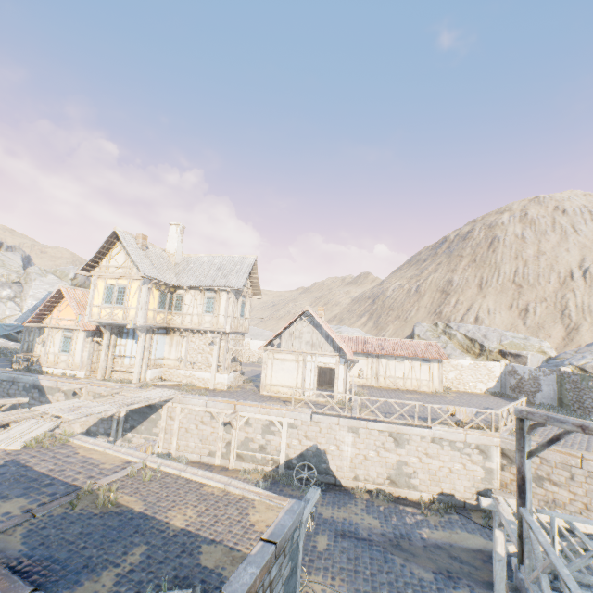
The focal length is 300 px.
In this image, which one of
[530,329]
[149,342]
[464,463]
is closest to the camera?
[464,463]

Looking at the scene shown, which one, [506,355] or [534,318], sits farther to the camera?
[534,318]

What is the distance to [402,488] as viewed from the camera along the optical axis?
47.7 ft

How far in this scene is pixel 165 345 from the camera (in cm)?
2209

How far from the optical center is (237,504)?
711 centimetres

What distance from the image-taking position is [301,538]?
7340 millimetres

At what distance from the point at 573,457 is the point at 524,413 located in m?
10.3

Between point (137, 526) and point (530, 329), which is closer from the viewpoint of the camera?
point (137, 526)

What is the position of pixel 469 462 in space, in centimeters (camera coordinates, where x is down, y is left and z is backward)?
(796, -827, -1419)

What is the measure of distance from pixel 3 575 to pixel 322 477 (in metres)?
13.1

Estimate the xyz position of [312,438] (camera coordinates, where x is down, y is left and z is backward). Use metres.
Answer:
(7.52, -0.86, -15.67)

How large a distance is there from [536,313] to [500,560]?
5330 cm

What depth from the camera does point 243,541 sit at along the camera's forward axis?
587 cm

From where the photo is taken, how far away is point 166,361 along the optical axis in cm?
2189

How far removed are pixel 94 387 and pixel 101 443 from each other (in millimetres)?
10486

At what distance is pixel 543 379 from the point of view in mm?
24250

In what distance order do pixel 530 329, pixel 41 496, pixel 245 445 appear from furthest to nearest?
pixel 530 329
pixel 245 445
pixel 41 496

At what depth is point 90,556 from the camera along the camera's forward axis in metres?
5.21

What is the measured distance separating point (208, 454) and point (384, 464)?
9495mm

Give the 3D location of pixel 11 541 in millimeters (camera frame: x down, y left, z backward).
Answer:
(4472, 5199, -5410)

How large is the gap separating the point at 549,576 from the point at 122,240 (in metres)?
22.2

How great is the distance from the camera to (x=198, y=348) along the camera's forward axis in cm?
2156

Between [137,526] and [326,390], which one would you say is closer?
[137,526]
